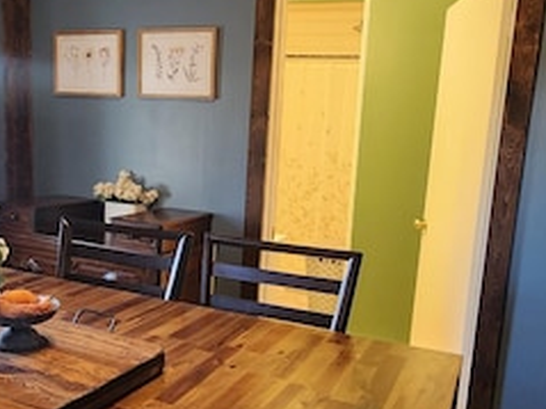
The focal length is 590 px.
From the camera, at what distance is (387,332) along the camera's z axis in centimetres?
373

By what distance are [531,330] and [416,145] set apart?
1412 millimetres

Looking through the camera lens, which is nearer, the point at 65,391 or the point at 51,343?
the point at 65,391

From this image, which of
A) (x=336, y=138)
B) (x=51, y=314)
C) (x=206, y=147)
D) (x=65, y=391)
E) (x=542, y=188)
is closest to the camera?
(x=65, y=391)

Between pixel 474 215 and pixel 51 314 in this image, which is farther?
pixel 474 215

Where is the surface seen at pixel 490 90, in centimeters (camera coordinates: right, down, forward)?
(82, -43, 237)

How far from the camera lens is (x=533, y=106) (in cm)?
222

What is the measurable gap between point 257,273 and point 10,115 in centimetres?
209

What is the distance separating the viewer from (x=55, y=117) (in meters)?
3.13

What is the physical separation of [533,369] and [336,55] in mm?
2029

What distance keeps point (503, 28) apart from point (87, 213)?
2.06m

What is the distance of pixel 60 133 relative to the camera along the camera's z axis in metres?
3.14

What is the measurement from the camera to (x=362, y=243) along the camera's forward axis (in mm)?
3614

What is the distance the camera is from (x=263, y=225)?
2713 millimetres

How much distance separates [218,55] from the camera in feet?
8.87

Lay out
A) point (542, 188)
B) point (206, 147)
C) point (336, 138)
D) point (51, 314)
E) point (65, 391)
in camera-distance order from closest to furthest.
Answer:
point (65, 391) → point (51, 314) → point (542, 188) → point (206, 147) → point (336, 138)

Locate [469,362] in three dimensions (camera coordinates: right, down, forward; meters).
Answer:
(0.77, 0.63, 2.38)

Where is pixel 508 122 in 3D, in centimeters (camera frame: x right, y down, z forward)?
(85, -29, 225)

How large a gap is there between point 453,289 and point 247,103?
1212mm

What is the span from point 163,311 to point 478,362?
4.40 feet

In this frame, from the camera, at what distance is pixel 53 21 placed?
3060 millimetres

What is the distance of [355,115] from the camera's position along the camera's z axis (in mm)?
3480
